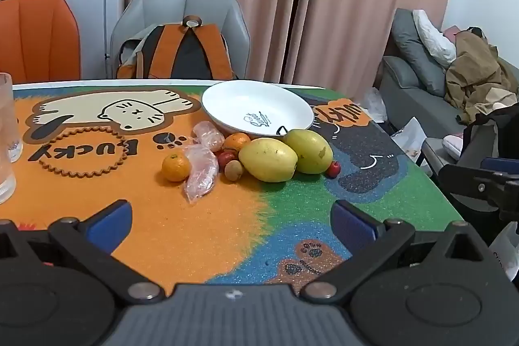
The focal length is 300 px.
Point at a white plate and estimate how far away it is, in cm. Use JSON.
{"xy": [241, 106], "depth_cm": 59.1}
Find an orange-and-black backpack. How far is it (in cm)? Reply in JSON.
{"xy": [191, 49], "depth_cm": 91.0}
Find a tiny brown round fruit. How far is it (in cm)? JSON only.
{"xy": [234, 170], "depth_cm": 41.1}
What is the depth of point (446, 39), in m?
1.77
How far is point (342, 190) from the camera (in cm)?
43.1
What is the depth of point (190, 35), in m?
0.93
